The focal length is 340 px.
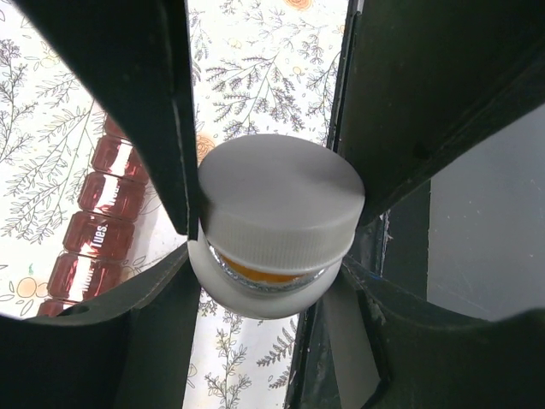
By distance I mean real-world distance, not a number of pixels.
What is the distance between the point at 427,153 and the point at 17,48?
1.016ft

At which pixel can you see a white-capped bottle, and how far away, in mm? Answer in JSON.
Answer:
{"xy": [281, 192], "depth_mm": 81}

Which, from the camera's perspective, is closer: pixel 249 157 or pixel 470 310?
pixel 249 157

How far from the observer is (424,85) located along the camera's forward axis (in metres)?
0.060

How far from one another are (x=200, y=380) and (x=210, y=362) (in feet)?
0.045

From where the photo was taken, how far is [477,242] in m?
0.376

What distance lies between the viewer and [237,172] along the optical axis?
8.4cm

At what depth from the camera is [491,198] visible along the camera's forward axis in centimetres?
40.3

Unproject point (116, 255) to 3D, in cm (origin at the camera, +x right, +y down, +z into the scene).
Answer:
(-10.2, 3.3, 21.7)

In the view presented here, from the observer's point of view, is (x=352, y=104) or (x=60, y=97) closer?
(x=352, y=104)

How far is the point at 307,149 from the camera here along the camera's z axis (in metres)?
0.091

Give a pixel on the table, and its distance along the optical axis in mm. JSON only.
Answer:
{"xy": [255, 68], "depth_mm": 325}

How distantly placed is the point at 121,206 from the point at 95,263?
4.1 centimetres

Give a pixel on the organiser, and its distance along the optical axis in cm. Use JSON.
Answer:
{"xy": [97, 230], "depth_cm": 21.6}

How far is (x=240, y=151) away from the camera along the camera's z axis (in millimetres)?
89

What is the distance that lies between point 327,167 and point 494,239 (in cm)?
39.0

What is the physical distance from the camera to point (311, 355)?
274mm

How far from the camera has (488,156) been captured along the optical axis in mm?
423

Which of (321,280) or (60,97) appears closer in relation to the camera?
(321,280)

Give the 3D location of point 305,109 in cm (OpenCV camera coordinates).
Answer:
(3.2, -9.3, 33.3)
